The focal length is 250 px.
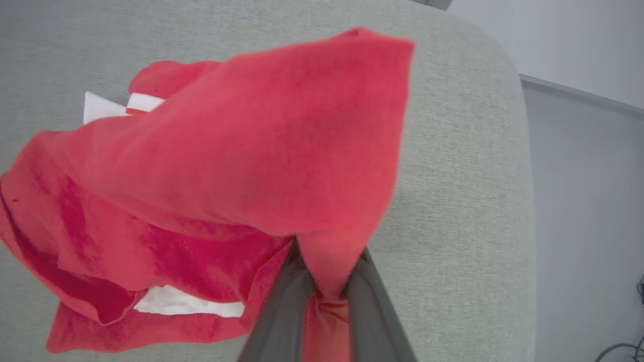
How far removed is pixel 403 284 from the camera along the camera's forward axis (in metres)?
0.20

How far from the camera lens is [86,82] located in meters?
0.20

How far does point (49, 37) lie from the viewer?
20.0 cm

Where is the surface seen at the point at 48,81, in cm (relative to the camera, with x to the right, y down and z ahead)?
(-22.7, -8.2, 19.4)

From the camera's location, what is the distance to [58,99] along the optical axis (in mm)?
191

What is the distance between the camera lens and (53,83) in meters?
0.19

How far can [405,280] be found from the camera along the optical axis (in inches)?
7.98

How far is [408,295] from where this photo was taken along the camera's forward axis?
0.20 metres

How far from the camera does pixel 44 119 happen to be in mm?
186

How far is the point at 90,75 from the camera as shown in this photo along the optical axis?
19.6 centimetres
